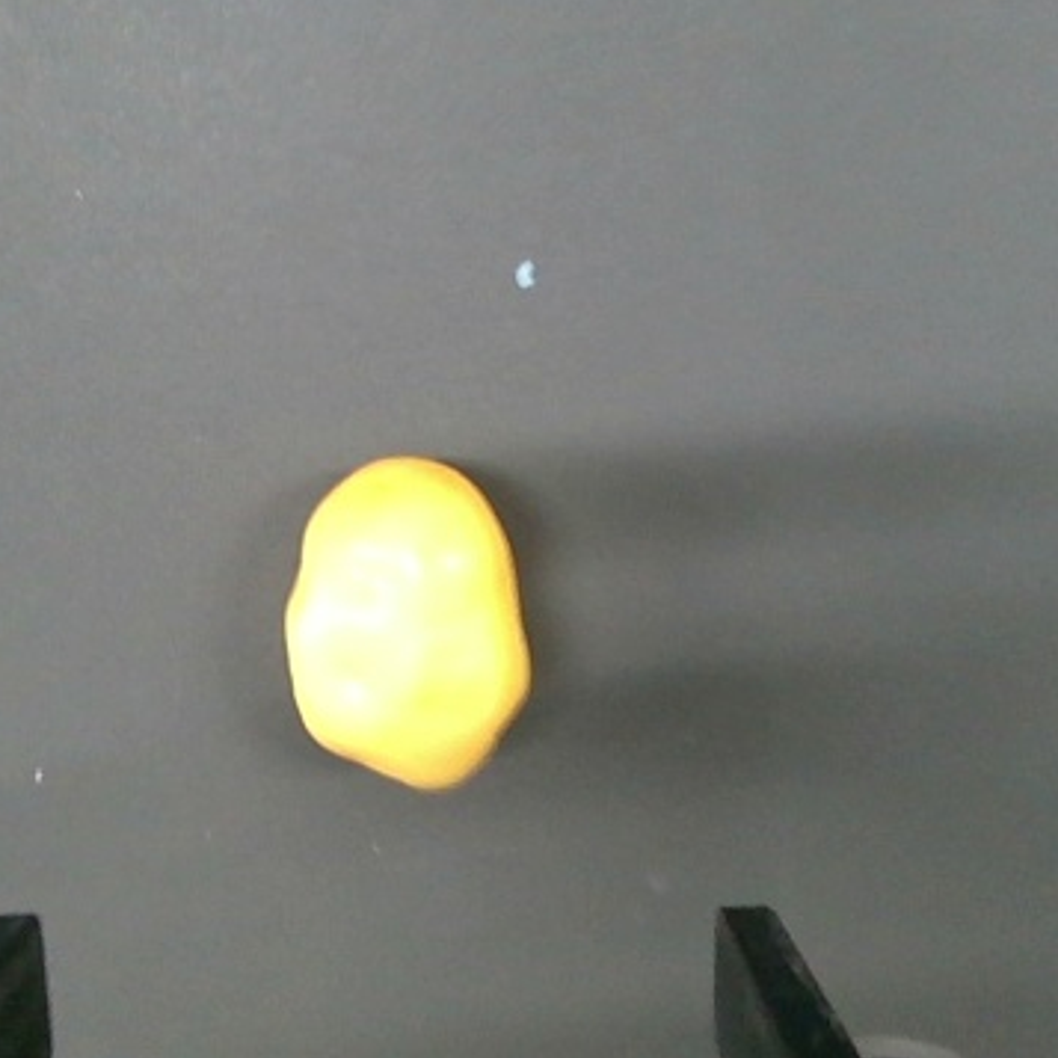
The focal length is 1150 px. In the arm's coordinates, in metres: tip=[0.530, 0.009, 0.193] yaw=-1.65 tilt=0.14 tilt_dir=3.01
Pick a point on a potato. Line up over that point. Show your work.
Potato: pixel (410, 617)
Spot straight below the gripper: (421, 662)
Offset right in the picture ≈ -0.002 m
Offset up in the picture ≈ 0.012 m
Picture right, in the arm's axes = (cos(yaw), sin(yaw)) = (cos(-1.65), sin(-1.65)) = (-0.079, -0.997)
Picture up, in the arm's axes = (-sin(yaw), cos(yaw)) = (0.997, -0.079)
Move = offset right × picture right + offset up × picture up = -0.002 × (-0.079, -0.997) + 0.012 × (0.997, -0.079) = (0.012, 0.001) m
Target = tip + move = (0.530, 0.009) + (0.012, 0.001) = (0.542, 0.010) m
Distance to move = √(0.012² + 0.001²) = 0.012 m
Lined up before the move (within 0.02 m)? 0.012 < 0.02, so yes
